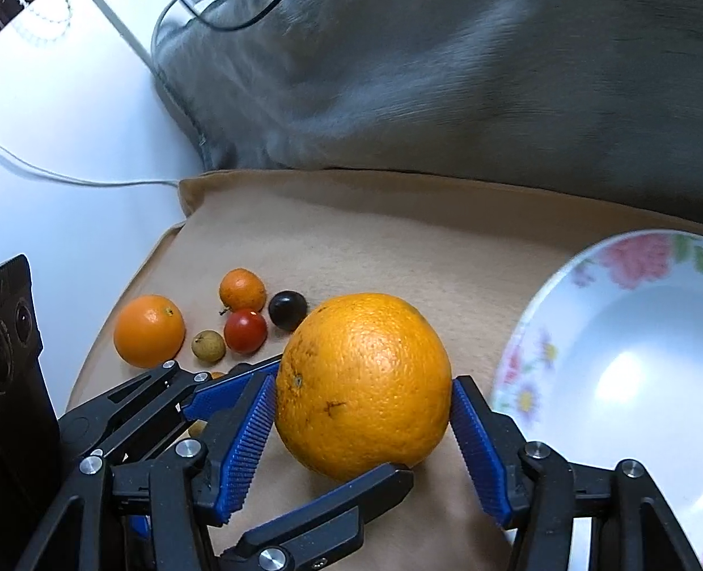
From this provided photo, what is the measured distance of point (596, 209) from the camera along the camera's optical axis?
15.7 centimetres

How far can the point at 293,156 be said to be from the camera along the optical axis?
0.296 m

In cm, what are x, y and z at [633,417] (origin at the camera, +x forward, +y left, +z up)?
(11.1, -12.8, -6.0)

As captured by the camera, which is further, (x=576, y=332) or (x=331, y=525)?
(x=576, y=332)

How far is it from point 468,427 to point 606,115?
0.145 m

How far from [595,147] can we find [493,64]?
0.063 m

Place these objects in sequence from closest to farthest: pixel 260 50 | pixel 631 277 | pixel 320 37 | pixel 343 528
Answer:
pixel 343 528 → pixel 631 277 → pixel 320 37 → pixel 260 50

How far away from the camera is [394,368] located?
9.9 centimetres

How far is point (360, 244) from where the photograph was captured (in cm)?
24.9

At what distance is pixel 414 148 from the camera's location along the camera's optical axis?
0.201 meters

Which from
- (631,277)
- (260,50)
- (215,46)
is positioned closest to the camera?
(631,277)

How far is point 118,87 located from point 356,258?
0.359 m

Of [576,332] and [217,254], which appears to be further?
[217,254]

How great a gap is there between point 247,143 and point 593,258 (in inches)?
13.56

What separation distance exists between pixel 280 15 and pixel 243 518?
314 millimetres

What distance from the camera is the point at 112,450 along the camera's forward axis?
0.100 metres

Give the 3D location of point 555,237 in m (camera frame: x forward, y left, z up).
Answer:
(0.176, -0.118, 0.029)

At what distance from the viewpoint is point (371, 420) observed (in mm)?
95

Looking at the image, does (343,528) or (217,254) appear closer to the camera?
(343,528)

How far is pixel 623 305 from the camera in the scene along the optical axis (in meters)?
0.131

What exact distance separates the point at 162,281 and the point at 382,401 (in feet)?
1.165

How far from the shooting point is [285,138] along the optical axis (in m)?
0.291

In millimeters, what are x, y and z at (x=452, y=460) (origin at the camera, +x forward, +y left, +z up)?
(147, -48, -84)
